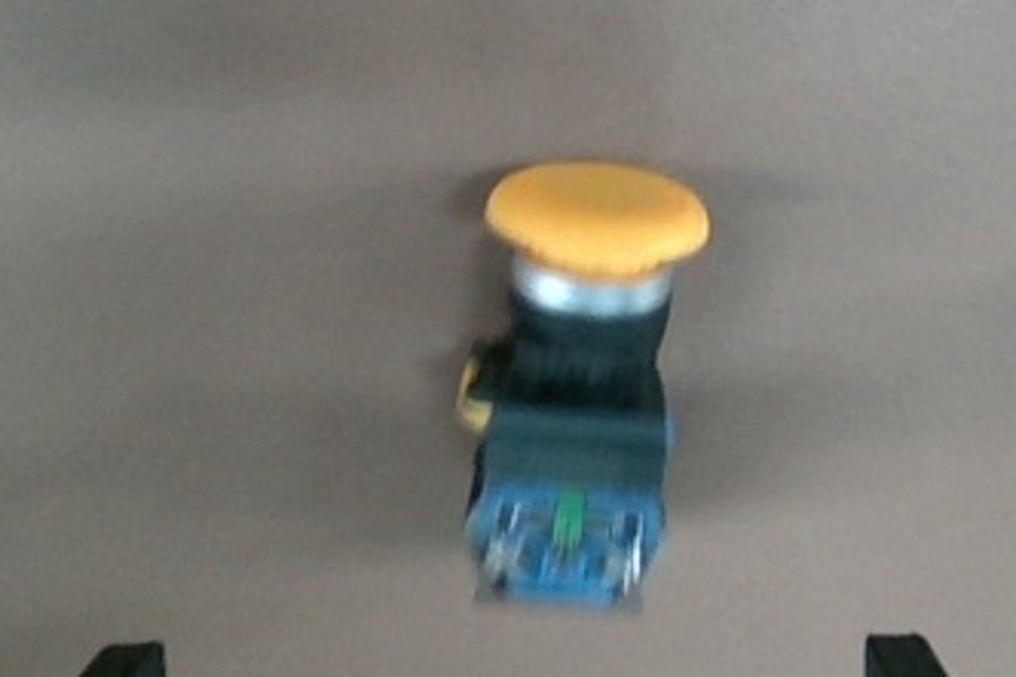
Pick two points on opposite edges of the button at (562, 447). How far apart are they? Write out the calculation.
Physical size ≈ 8.3 cm
Opposite edges: (539, 601), (605, 165)
Apparent size = √((605 − 539)² + (601 − 165)²) = 441 px
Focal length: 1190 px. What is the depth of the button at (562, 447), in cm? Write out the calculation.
Depth = focal length × physical size / apparent size = 1190 × 8.3 / 441 = 22.4 cm
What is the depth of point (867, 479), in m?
0.251
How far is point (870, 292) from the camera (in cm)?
23.9
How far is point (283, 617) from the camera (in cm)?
25.5
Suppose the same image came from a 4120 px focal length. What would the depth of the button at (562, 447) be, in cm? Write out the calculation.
Depth = focal length × physical size / apparent size = 4120 × 8.3 / 441 = 77.5 cm
